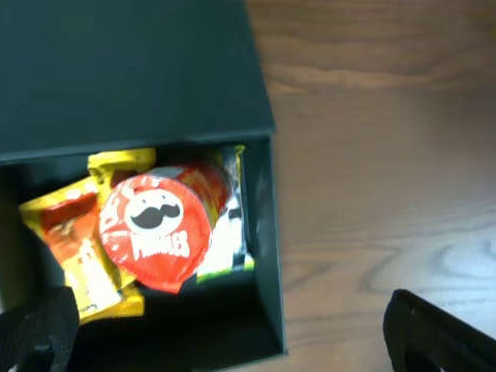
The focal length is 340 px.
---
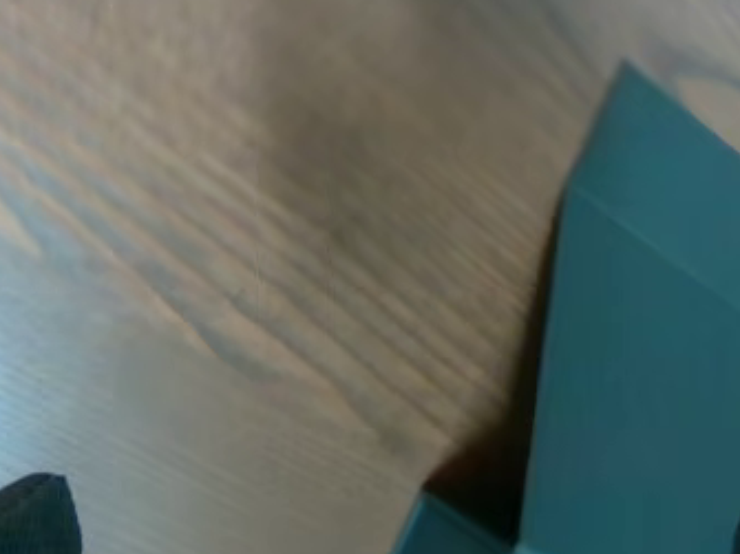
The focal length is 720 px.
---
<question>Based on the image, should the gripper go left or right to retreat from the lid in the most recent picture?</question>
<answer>left</answer>
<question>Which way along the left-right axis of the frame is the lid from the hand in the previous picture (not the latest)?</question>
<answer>left</answer>
